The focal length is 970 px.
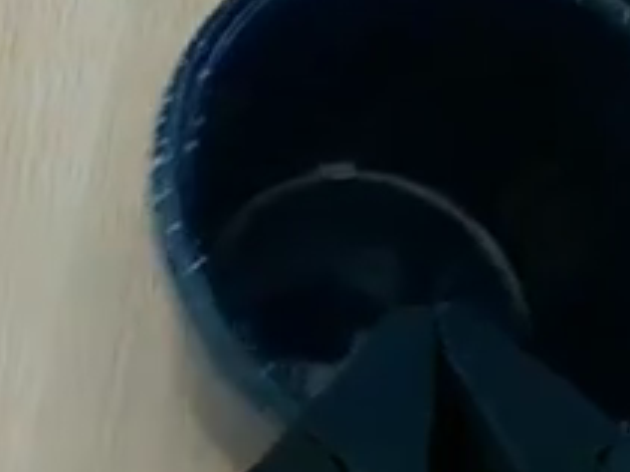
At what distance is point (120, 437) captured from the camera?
0.361m

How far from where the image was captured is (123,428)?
362 mm

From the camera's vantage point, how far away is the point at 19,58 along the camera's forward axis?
410mm

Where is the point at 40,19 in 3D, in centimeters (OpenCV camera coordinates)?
(-12.0, -9.4, 41.9)

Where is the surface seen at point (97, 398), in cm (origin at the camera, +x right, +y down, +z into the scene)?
(-8.1, 6.0, 36.5)

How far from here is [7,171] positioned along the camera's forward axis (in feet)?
1.281

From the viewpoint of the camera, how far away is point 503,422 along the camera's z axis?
7.6 cm

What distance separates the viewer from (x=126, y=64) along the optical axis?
41.8 centimetres

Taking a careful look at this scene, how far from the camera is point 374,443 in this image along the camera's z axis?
7.2cm

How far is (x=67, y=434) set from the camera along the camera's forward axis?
1.175 ft

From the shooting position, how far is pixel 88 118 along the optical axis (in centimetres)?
40.6
